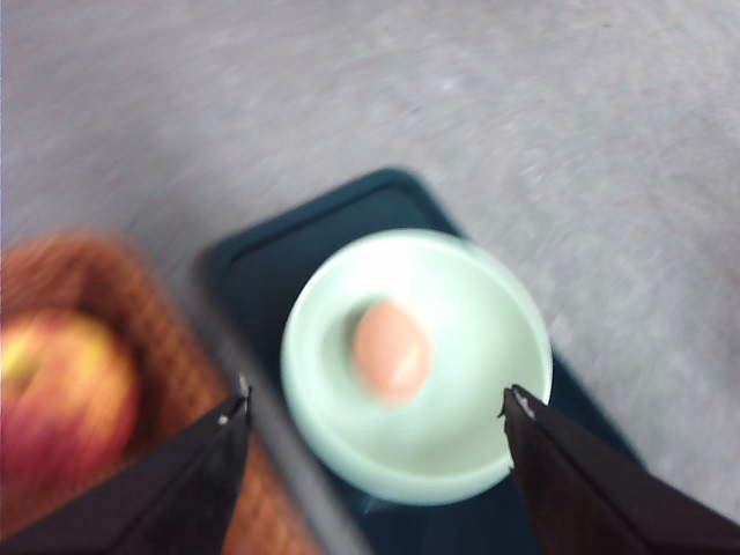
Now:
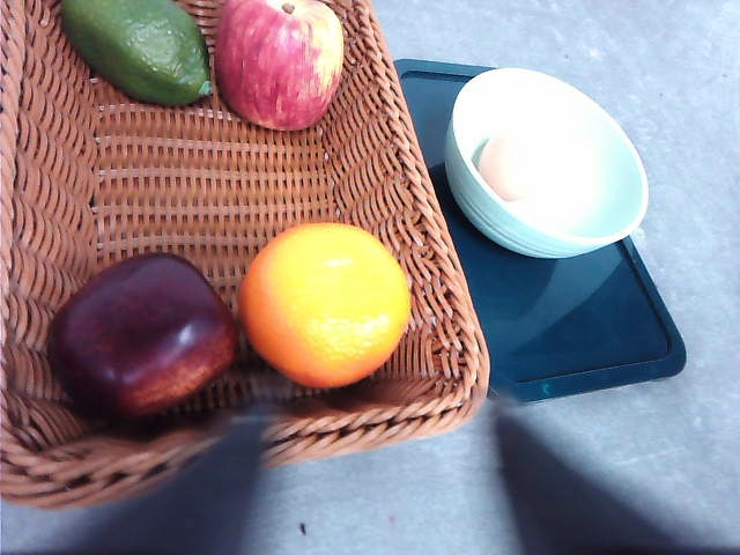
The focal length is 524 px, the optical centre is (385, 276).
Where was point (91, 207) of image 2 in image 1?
out of view
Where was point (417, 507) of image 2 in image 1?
out of view
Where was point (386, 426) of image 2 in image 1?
out of view
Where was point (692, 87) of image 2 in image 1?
[573, 66]
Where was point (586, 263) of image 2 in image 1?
hidden
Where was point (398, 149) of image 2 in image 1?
hidden
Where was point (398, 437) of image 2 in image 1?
out of view
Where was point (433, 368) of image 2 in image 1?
out of view
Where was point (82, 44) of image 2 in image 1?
out of view
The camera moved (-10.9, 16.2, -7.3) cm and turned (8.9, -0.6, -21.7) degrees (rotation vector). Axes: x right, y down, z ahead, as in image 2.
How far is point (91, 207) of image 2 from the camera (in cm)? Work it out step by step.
Match in image 1: out of view, so can't triangulate
Estimated depth ~ 26.4 cm
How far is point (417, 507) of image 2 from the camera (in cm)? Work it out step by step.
Match in image 1: out of view, so can't triangulate
Estimated depth ~ 25.6 cm
